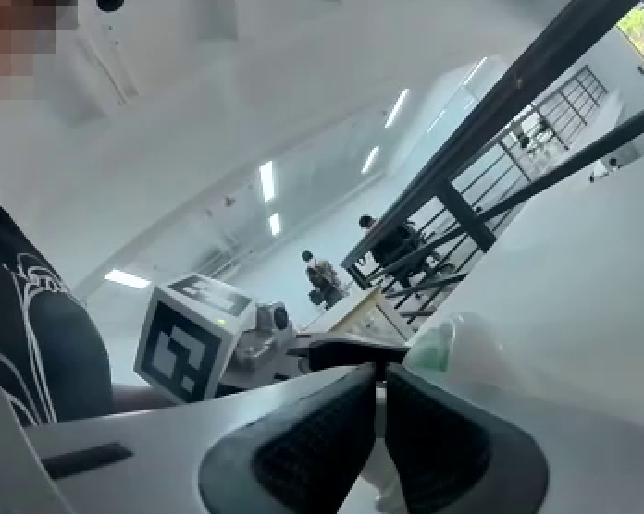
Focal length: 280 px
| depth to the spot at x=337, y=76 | 274 centimeters |
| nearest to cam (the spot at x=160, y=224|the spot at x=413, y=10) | the spot at x=160, y=224 |
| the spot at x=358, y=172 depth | 643 centimeters |
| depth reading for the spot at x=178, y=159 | 238 centimeters |
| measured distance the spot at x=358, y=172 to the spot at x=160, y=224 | 496 centimeters |
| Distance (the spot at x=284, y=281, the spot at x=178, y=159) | 453 centimeters |
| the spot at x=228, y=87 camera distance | 251 centimeters |
